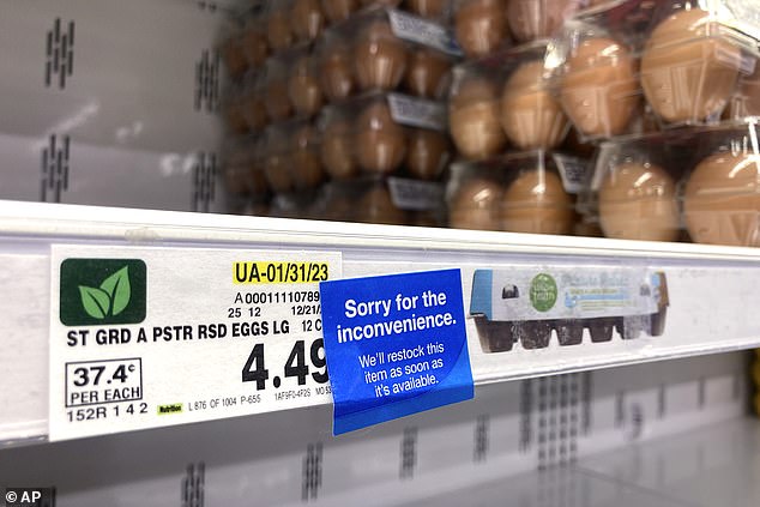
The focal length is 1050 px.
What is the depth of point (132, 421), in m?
0.269
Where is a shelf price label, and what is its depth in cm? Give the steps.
Location: (184, 335)
Endpoints: (52, 349), (320, 320)
Apparent size = sqrt((320 - 52)**2 + (349 - 320)**2) = 270 px
True size ~ 7.0 cm
Distance from the camera = focal length * true size / apparent size = 1050 * 7.0 / 270 = 27.2 cm
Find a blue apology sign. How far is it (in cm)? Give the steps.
Location: (394, 345)
Endpoints: (335, 433), (447, 270)
Apparent size = sqrt((447 - 335)**2 + (433 - 270)**2) = 198 px
True size ~ 5.7 cm
Distance from the camera = focal length * true size / apparent size = 1050 * 5.7 / 198 = 30.2 cm
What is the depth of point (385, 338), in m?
0.301
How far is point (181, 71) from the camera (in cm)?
67.3
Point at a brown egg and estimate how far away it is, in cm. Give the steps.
Location: (688, 68)
Endpoints: (686, 11), (691, 120)
Apparent size = sqrt((691 - 686)**2 + (120 - 11)**2) = 109 px
True size ~ 4.7 cm
Distance from the camera = focal length * true size / apparent size = 1050 * 4.7 / 109 = 45.3 cm
